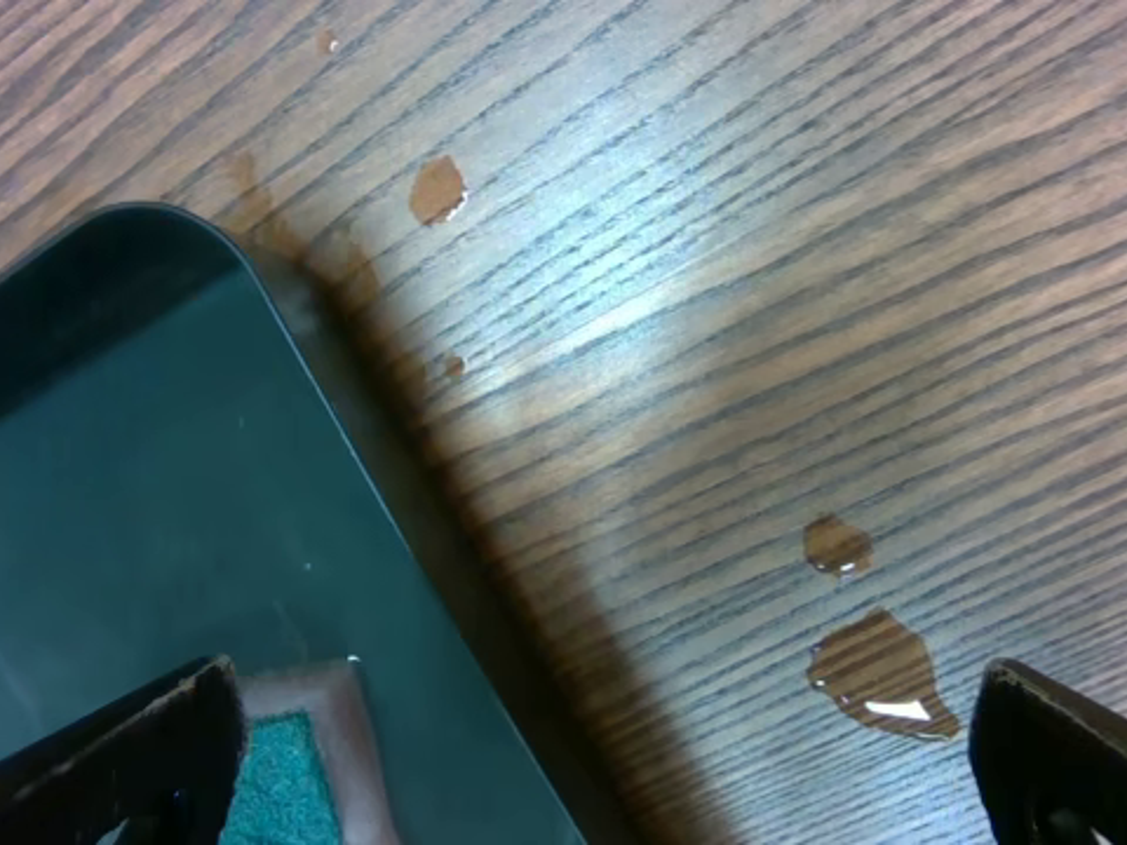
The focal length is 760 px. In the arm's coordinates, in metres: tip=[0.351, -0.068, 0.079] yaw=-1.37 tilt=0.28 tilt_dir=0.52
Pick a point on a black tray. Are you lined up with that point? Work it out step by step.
Black tray: pixel (149, 503)
Where the gripper would land: (637, 510)
Gap right in the image: about -0.122 m
Gap up in the image: about -0.002 m
Image right, in the arm's axes = (cos(yaw), sin(yaw)) = (cos(-1.37), sin(-1.37)) = (0.199, -0.980)
Image up, in the arm's axes = (-sin(yaw), cos(yaw)) = (0.980, 0.199)
Move = gap right * image right + gap up * image up = -0.122 * (0.199, -0.980) + (-0.002) * (0.980, 0.199) = (-0.026, 0.119) m
New position = tip + move = (0.351, -0.068) + (-0.026, 0.119) = (0.325, 0.051) m
Length of the move = sqrt((-0.026)^2 + 0.119^2) = 0.122 m
Lined up (within 0.02 m)? 0.122 >= 0.02, so no
